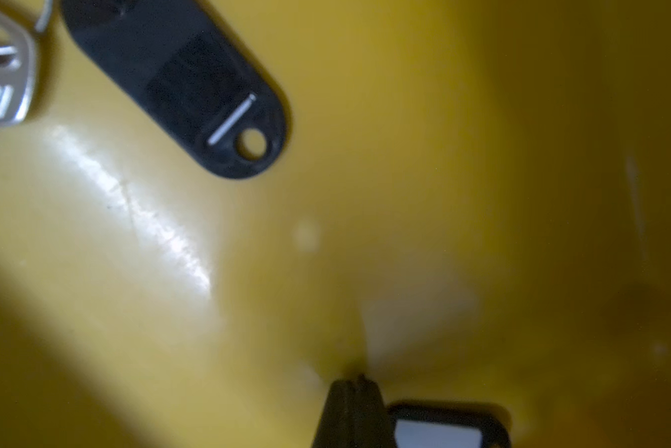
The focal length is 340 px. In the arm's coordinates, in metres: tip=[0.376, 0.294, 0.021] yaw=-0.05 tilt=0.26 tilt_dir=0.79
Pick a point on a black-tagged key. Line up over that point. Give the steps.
Black-tagged key: pixel (140, 26)
Spot straight below the gripper: (350, 383)
Offset right in the picture ≈ -0.043 m
Offset up in the picture ≈ 0.087 m
Picture right, in the arm's axes = (cos(yaw), sin(yaw)) = (cos(-0.05), sin(-0.05)) = (0.999, -0.050)
Picture up, in the arm's axes = (-sin(yaw), cos(yaw)) = (0.050, 0.999)
Move = offset right × picture right + offset up × picture up = -0.043 × (0.999, -0.050) + 0.087 × (0.050, 0.999) = (-0.039, 0.089) m
New position = tip + move = (0.376, 0.294) + (-0.039, 0.089) = (0.337, 0.383) m
Length of the move = √((-0.039)² + 0.089²) = 0.097 m
Lined up to begin with (within 0.02 m)? 0.097 ≥ 0.02, so no
